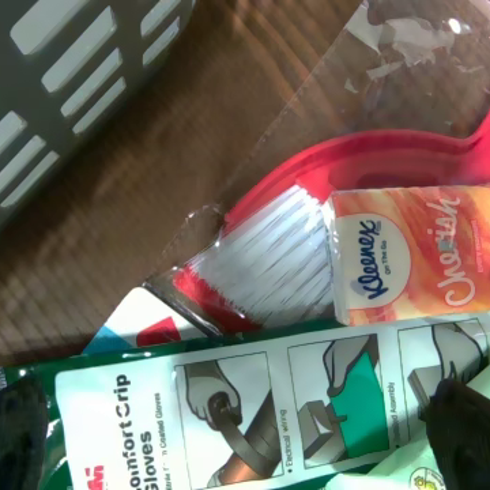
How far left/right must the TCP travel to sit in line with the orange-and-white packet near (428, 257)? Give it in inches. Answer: From here, 2.9 in right.
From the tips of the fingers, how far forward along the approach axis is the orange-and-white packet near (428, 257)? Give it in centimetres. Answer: About 8.4 cm, forward only.
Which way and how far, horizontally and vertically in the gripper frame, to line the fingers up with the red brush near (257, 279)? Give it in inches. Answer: You'd move 0.4 in right and 1.3 in down.
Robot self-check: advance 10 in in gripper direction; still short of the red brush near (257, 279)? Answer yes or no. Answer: no
